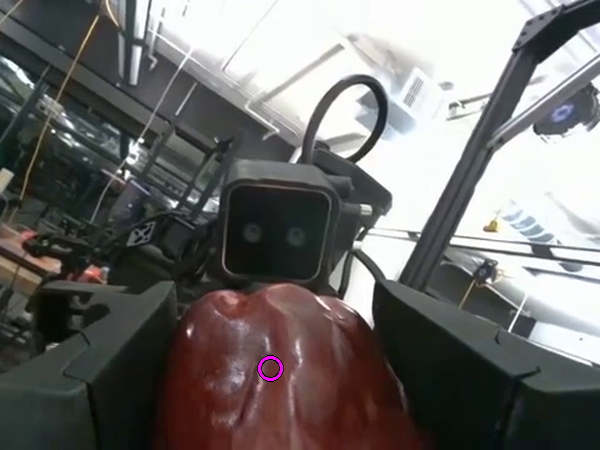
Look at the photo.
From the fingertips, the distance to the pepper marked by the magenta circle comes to 0.03 m.
